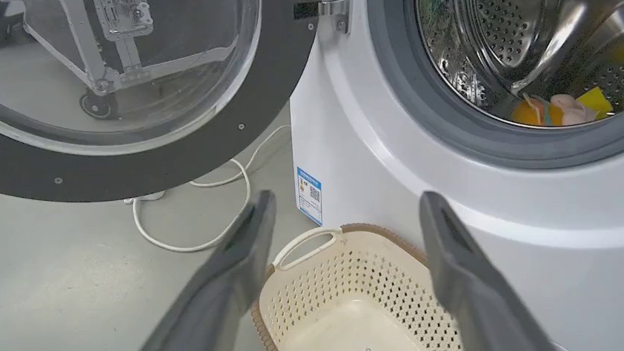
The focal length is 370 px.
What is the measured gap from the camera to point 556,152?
33.4 cm

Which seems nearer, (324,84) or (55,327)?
(324,84)

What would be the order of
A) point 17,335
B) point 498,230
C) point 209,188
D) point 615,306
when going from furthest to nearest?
1. point 209,188
2. point 17,335
3. point 498,230
4. point 615,306

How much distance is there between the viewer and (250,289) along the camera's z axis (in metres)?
0.089

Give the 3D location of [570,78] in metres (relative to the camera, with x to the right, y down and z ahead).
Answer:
(0.468, -0.177, 0.622)

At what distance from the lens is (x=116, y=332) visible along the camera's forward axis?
60.0 cm

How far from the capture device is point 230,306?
0.254 ft

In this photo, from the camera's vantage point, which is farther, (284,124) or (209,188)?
(284,124)

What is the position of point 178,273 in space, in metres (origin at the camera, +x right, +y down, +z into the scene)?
(-0.247, 0.183, 0.688)

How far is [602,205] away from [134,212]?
0.840 meters

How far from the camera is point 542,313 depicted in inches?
15.58

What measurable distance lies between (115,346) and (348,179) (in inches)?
17.88

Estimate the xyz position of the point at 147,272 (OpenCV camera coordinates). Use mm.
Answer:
(-308, 183, 695)

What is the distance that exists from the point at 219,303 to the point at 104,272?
740 millimetres

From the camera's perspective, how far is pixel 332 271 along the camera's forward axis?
57.5 centimetres

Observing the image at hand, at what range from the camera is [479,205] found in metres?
0.425

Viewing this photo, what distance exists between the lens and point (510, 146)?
14.60 inches

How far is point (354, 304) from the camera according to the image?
0.608m

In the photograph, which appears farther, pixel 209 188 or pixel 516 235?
pixel 209 188

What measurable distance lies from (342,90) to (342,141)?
0.253ft

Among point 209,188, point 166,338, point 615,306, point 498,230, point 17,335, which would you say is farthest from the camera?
point 209,188

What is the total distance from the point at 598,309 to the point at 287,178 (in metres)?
0.674

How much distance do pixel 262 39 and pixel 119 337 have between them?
1.690 feet
